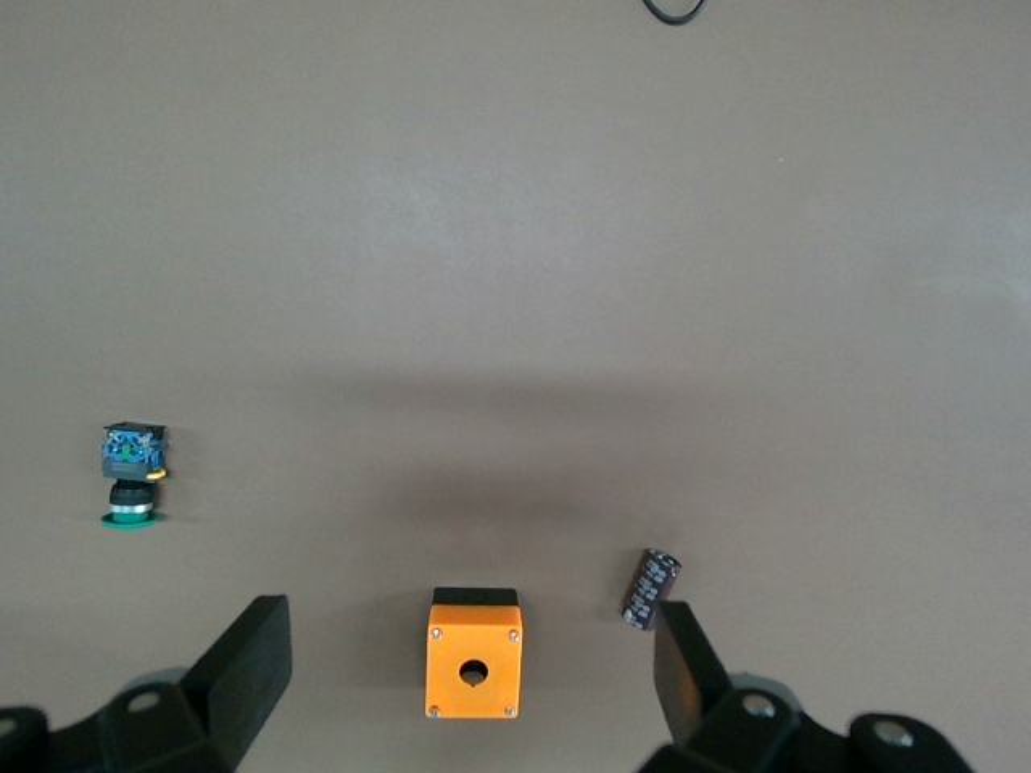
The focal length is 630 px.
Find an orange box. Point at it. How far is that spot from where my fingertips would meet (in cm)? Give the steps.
Where the fingertips would meet: at (478, 615), depth ≈ 16.4 cm
Orange box: at (474, 632), depth ≈ 47.1 cm
Ahead = object depth - fingertip depth = 47.1 - 16.4 = 30.7 cm
Right of the fingertips ≈ -2.3 cm
Down from the fingertips ≈ 12.4 cm
Straight-line distance = √(ahead² + right² + down²) = √(30.7² + (-2.3)² + 12.4²) = 33.2 cm
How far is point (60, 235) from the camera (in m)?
0.464
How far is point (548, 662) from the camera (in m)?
0.548
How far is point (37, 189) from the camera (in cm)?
45.8
